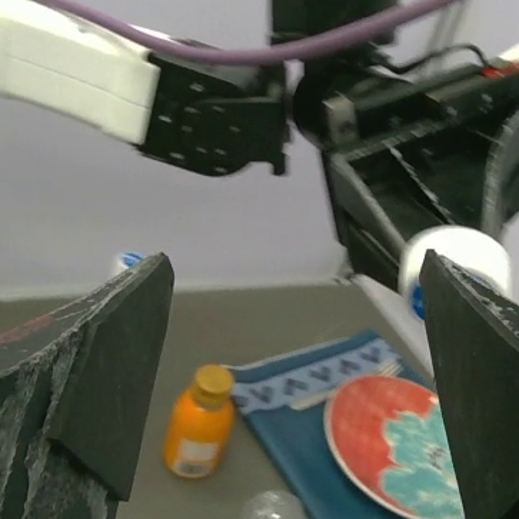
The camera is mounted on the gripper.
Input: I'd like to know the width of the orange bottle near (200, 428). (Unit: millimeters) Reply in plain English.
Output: The real-world width of the orange bottle near (200, 428) is close to 62 millimeters.
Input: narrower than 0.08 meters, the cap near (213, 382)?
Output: Yes
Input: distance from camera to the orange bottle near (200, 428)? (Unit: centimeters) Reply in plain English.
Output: The camera is separated from the orange bottle near (200, 428) by 56.5 centimeters.
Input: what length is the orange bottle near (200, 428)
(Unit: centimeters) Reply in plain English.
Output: Measured end to end, the orange bottle near (200, 428) is approximately 12.3 centimeters.
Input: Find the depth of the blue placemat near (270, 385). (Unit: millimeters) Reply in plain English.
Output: The blue placemat near (270, 385) is at a depth of 749 millimeters.
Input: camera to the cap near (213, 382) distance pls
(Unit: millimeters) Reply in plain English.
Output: The cap near (213, 382) has a depth from the camera of 569 millimeters.
